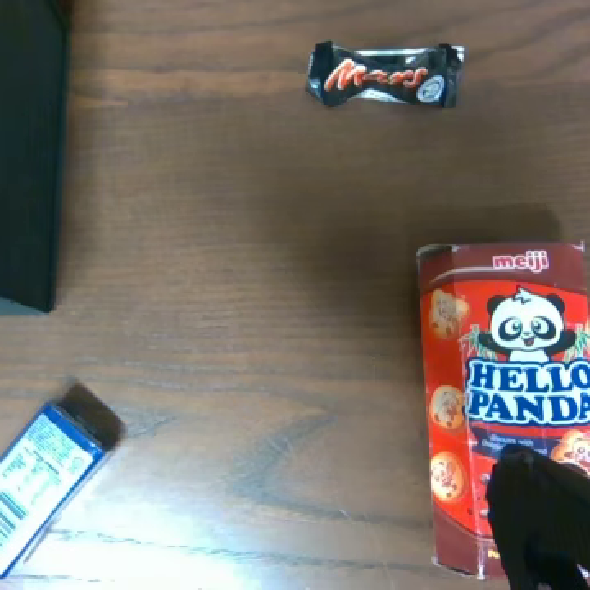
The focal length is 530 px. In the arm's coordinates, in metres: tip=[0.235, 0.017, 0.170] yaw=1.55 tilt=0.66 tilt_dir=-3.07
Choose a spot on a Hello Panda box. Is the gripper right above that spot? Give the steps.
Hello Panda box: at (507, 343)
Going straight down, the gripper lands at: (255, 440)
Offset right in the picture ≈ 0.111 m
Offset up in the picture ≈ 0.042 m
Picture right, in the arm's axes = (cos(yaw), sin(yaw)) = (cos(1.55), sin(1.55)) = (0.021, 1.000)
Picture up, in the arm's axes = (-sin(yaw), cos(yaw)) = (-1.000, 0.021)
Move = offset right * picture right + offset up * picture up = 0.111 * (0.021, 1.000) + 0.042 * (-1.000, 0.021) = (-0.040, 0.112) m
Target = tip + move = (0.235, 0.017) + (-0.040, 0.112) = (0.195, 0.129) m
Length of the move = sqrt((-0.040)^2 + 0.112^2) = 0.119 m
Lined up (within 0.02 m)? 0.119 >= 0.02, so no
